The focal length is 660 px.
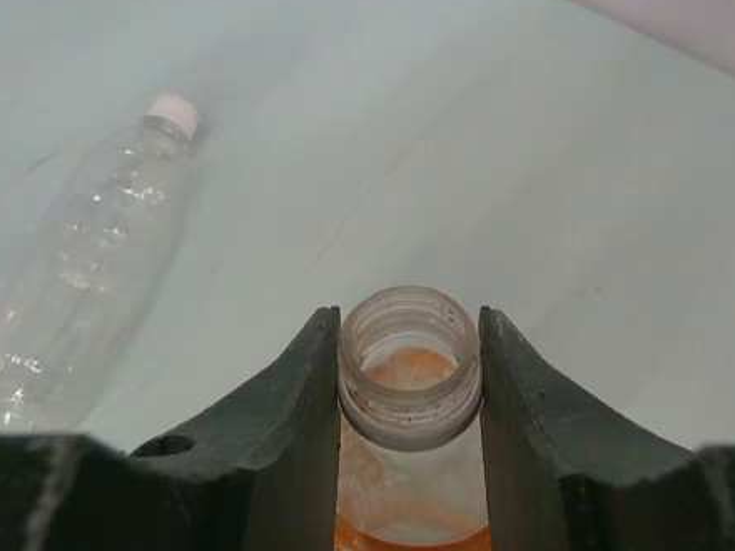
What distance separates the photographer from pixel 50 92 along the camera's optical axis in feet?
1.594

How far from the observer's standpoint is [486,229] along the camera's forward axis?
406 mm

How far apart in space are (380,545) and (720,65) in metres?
0.477

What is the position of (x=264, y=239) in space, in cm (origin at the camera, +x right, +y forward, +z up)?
(-6.3, 40.7, 2.2)

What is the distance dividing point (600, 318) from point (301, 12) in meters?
0.345

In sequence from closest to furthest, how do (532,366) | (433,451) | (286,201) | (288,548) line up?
(288,548), (532,366), (433,451), (286,201)

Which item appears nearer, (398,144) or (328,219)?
(328,219)

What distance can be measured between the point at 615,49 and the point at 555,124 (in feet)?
0.338

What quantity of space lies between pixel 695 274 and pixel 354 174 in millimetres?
224

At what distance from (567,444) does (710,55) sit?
0.505 m

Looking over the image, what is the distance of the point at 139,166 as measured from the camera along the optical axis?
441mm

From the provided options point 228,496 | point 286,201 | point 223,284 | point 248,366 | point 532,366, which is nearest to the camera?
point 228,496

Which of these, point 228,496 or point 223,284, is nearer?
point 228,496

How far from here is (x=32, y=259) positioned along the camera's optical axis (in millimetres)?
406

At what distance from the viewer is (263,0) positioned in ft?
1.771

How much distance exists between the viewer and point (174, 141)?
41.3 centimetres

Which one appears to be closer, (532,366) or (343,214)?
(532,366)

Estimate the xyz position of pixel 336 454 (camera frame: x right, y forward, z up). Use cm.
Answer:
(-0.6, 12.5, -3.4)

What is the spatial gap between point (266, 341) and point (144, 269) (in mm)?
91

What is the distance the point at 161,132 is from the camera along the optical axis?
16.15 inches

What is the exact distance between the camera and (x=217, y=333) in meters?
0.374

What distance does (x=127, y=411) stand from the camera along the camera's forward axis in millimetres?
351

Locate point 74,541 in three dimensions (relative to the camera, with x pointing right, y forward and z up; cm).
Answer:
(-1.7, 4.0, -1.6)
